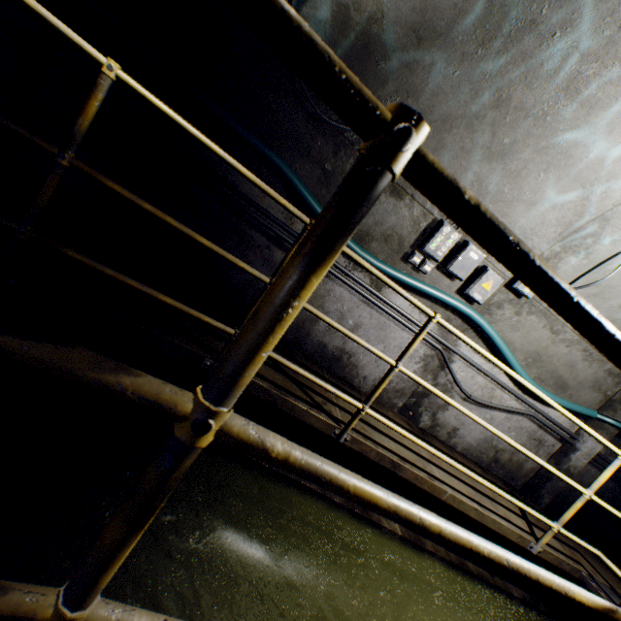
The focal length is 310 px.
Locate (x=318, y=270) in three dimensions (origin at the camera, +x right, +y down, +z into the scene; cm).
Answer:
(1, -6, 45)

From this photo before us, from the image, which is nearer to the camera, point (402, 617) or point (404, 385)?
point (402, 617)

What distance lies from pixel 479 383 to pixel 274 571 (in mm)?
3416

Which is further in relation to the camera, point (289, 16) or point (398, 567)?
point (398, 567)

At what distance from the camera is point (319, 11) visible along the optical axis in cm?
261

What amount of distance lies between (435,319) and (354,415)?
1039 mm

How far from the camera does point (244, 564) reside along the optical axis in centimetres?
219

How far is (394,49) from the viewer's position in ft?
9.07

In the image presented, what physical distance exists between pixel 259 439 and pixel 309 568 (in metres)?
2.72

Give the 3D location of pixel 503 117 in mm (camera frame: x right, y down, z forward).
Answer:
(1827, -1827, 2945)

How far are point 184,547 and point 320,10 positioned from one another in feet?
13.9

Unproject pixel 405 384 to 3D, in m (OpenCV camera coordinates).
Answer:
(1.28, 1.00, 4.20)

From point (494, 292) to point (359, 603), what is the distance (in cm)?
353

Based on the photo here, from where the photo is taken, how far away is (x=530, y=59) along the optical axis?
2588 mm

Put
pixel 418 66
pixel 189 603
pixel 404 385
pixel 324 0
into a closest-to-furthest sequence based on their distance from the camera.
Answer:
pixel 189 603 < pixel 324 0 < pixel 418 66 < pixel 404 385

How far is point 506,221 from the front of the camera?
3541 millimetres

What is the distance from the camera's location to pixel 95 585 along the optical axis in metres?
0.53

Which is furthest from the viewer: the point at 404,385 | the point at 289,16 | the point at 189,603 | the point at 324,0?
the point at 404,385

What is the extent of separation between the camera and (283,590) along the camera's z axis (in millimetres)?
2207

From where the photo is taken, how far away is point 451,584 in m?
3.22

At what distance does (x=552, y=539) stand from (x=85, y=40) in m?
6.73

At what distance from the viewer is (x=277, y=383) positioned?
266cm
